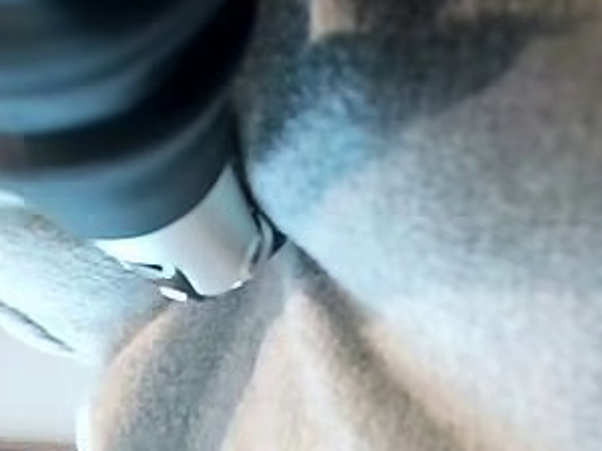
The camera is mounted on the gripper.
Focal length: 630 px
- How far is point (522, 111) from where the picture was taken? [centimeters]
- ~8.7 centimeters
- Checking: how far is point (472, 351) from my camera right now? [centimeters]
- ~9.2 centimeters
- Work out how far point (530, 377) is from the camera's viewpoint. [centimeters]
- ~8.9 centimeters
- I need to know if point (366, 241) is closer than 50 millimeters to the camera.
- no
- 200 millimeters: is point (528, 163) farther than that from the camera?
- no
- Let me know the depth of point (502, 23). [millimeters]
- ~89 millimeters
